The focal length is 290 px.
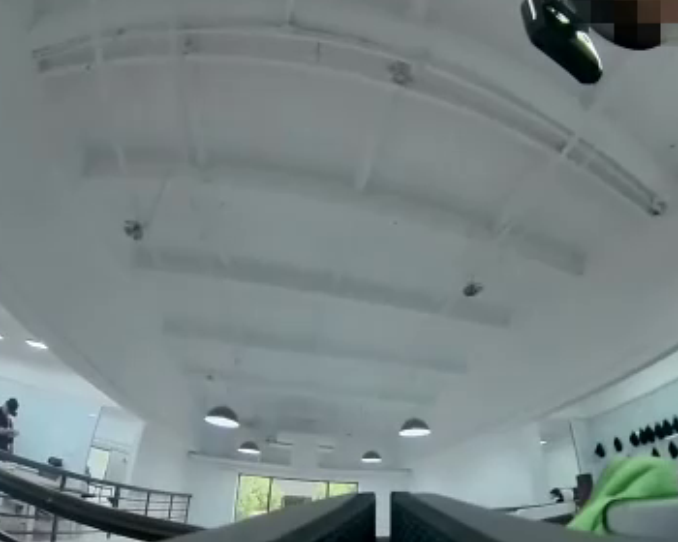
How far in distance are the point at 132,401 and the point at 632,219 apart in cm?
745.7

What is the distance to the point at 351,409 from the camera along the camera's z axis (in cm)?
539.0

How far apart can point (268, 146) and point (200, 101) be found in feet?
2.170

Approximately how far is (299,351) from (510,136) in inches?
153.67

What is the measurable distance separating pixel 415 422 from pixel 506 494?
6.204ft

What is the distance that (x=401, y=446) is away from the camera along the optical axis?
5734 mm

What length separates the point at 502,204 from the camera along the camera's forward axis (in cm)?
264.6

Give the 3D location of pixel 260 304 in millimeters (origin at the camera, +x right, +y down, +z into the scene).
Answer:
(-1074, 439, 3958)

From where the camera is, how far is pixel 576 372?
2.754m

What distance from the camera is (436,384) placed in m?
4.913

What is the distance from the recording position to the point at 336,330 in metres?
4.211

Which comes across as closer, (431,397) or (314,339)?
(314,339)

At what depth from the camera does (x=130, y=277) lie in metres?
3.691

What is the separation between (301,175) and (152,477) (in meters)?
5.618

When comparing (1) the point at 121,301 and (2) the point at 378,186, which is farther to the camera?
(1) the point at 121,301

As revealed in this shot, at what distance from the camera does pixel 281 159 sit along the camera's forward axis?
2.640m

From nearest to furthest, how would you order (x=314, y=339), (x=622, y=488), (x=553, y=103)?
1. (x=622, y=488)
2. (x=553, y=103)
3. (x=314, y=339)

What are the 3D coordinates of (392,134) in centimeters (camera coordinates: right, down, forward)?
(40.9, -113.1, 236.0)

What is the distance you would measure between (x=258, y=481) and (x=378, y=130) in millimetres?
6551

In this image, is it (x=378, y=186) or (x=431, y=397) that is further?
(x=431, y=397)

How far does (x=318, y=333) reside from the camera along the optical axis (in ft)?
14.078

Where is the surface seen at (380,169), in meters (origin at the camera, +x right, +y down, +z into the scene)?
(0.354, -0.915, 2.616)

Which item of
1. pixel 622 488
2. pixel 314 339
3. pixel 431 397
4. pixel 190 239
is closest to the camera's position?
pixel 622 488
